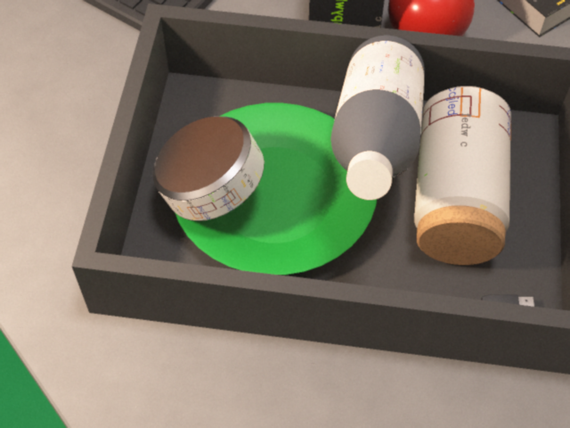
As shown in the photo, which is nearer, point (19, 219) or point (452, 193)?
point (452, 193)

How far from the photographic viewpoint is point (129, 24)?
2.973ft

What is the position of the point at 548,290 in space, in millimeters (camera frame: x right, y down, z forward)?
(208, 60, 759)

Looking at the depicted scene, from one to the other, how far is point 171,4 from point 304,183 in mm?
231

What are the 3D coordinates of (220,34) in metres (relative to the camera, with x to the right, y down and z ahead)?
(-0.055, -0.154, 0.823)

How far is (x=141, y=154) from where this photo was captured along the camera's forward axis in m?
0.803

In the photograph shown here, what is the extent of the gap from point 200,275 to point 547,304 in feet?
0.906

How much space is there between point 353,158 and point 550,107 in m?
0.278

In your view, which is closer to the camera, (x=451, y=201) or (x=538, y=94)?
(x=451, y=201)

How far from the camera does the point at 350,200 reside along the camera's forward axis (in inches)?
31.09

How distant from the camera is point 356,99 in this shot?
2.256 feet

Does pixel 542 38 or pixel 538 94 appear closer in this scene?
pixel 538 94

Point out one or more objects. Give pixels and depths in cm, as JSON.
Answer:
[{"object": "bottle", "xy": [379, 115], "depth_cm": 66.9}, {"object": "plate", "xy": [287, 199], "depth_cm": 79.8}]

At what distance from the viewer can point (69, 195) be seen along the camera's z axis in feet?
2.650

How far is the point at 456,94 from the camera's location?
2.539ft

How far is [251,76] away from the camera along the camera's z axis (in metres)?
0.864

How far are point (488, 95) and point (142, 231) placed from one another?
0.989 ft

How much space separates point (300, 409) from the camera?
2.324 ft
